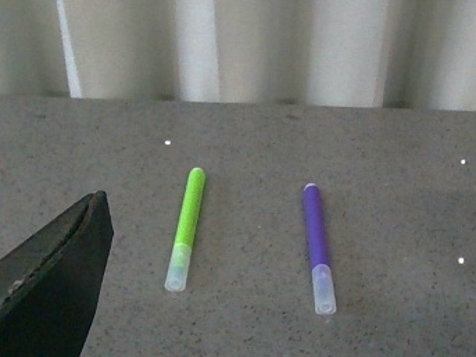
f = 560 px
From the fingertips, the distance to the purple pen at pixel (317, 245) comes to 0.366 metres.
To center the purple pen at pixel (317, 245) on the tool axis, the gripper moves 0.023 metres to the right and 0.260 metres down.
